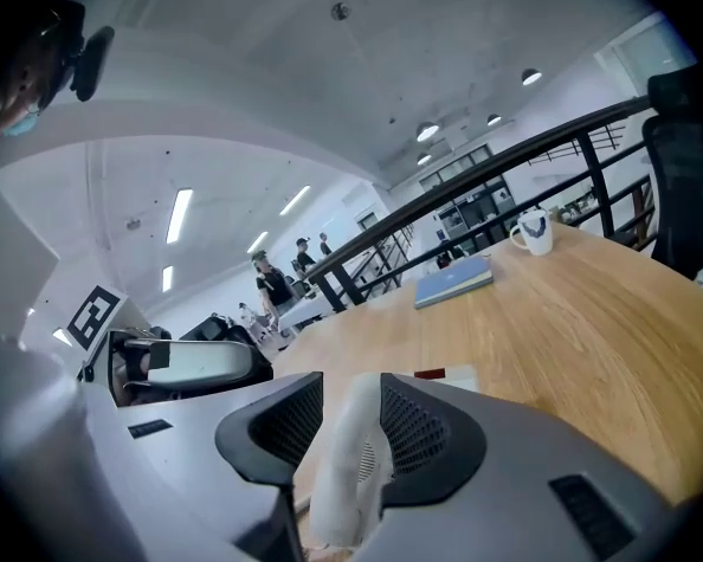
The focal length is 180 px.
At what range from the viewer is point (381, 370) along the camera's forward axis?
346mm

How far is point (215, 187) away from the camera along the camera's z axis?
2747 millimetres

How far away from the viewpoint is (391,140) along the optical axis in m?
3.83

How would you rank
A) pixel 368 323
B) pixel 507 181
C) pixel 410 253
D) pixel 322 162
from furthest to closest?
pixel 507 181 > pixel 410 253 > pixel 322 162 > pixel 368 323

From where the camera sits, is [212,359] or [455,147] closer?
[212,359]

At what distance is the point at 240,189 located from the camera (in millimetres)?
3279

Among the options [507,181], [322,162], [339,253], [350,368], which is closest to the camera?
[350,368]

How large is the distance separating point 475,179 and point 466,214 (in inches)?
250.12

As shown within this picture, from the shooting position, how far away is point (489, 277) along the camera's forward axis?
1.160 feet

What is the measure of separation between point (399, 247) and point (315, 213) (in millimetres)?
3342

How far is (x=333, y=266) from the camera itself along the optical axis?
36.74 inches

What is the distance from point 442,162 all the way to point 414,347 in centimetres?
670.9

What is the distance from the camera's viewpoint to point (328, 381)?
0.43 m

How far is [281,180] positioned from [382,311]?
4.53m

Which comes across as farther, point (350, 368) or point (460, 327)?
point (350, 368)

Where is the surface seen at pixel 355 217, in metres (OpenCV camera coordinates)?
(0.113, -1.844, 4.989)

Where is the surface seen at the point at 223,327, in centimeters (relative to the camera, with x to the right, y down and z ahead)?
(-86.8, 30.8, 104.2)

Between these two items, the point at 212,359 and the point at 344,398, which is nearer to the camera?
the point at 212,359

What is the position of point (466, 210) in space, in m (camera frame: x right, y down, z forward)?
(4.026, -2.514, 5.371)

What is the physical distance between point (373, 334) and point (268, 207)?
5086mm

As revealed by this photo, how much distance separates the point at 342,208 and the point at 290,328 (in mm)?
4013

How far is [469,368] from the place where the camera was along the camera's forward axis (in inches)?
8.87

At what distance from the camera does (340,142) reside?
2415 millimetres
